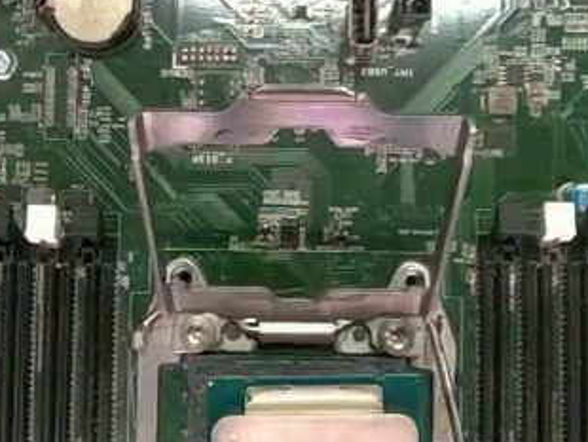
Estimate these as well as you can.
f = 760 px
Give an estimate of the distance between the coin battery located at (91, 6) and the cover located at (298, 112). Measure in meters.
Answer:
0.077 meters
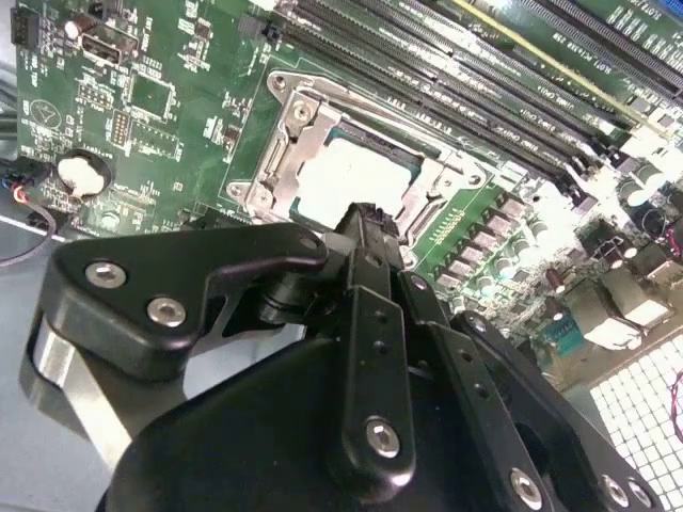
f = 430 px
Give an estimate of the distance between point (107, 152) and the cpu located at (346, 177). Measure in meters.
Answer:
0.108 meters
